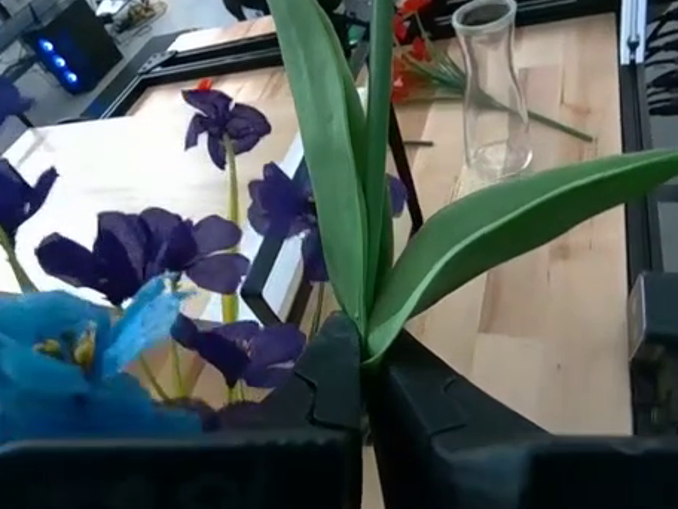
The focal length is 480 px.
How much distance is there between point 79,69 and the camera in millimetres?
3257

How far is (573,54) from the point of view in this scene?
0.530 m

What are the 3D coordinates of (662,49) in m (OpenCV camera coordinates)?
(0.386, -0.244, 0.582)

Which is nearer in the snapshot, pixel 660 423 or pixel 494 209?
pixel 494 209

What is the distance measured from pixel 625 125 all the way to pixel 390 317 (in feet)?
1.462

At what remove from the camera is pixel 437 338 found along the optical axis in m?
0.363

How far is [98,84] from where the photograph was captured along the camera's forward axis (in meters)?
3.324

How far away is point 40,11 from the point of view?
3.183 metres

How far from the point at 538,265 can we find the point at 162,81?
0.727 m

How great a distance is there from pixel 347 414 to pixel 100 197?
0.360 metres

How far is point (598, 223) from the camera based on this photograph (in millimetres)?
383

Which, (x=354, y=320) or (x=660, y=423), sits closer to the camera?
(x=354, y=320)

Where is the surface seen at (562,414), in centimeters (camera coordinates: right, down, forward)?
(13.8, 9.9, 30.2)

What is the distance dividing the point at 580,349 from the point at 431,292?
272 millimetres

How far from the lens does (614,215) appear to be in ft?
1.256

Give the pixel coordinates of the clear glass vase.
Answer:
[492,78]

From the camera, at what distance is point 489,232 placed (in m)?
0.097
